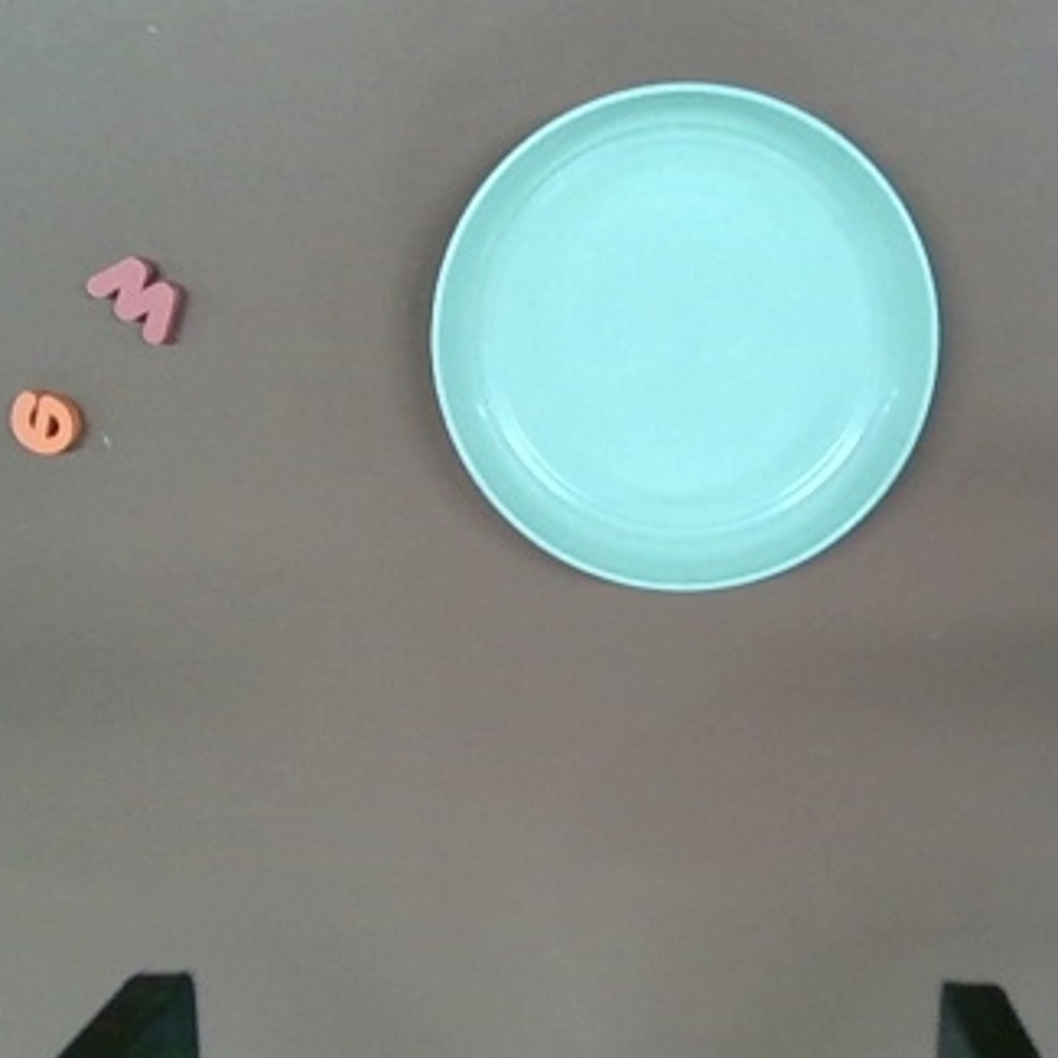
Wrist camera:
> I'm wondering whether the blue plate is less wide than 10cm. Return a boolean.
False
> Camera distance of the blue plate?
Roughly 51.0cm.
